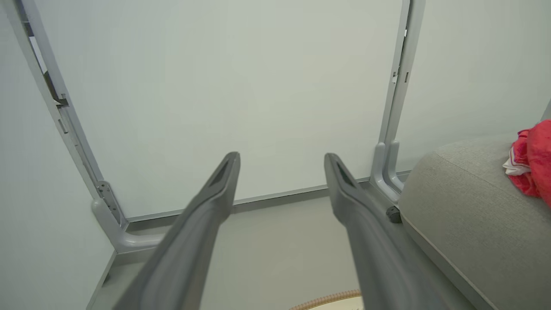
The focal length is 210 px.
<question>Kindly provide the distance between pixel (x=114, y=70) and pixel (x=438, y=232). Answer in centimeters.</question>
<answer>around 91.2 cm</answer>
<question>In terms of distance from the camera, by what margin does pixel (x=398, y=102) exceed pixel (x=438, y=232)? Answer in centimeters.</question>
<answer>around 24.8 cm</answer>
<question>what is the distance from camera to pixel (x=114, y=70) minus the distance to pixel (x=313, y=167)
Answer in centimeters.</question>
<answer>around -27.2 cm</answer>
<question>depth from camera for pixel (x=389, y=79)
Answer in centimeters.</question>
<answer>around 71.4 cm</answer>
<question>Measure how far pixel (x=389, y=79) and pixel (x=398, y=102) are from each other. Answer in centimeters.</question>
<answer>around 10.3 cm</answer>
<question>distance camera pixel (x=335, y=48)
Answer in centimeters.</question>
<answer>around 62.8 cm</answer>
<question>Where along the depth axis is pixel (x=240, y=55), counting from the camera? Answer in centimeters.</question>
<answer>around 57.7 cm</answer>
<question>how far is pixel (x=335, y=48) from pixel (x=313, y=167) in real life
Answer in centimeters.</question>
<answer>around 41.0 cm</answer>
